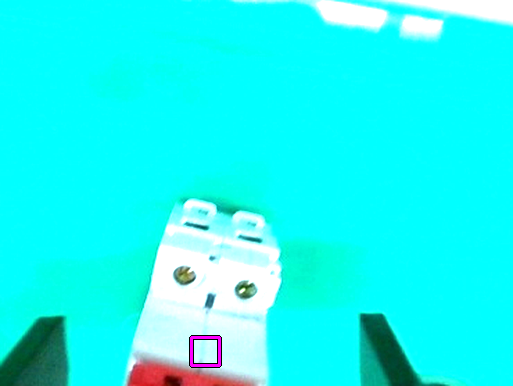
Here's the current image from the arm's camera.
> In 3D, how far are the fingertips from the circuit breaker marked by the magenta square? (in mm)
29 mm
